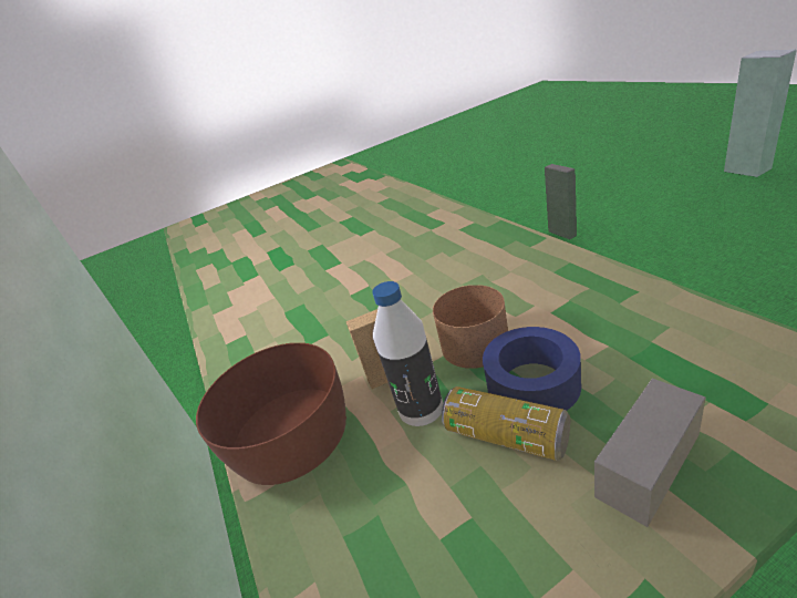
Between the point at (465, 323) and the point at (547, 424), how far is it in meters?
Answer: 0.26 metres
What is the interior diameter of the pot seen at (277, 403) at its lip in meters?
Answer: 0.17 metres
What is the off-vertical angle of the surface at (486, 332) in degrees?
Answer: 0°
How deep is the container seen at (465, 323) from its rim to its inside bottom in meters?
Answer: 0.07 metres
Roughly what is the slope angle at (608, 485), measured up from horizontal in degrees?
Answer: 90°
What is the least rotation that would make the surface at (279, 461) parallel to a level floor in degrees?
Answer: 84°
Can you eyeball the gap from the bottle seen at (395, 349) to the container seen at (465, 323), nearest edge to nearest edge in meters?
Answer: 0.06 metres
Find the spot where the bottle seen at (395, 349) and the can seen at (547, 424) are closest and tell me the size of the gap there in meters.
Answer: 0.02 metres
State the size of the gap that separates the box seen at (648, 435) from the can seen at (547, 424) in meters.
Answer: 0.04 metres
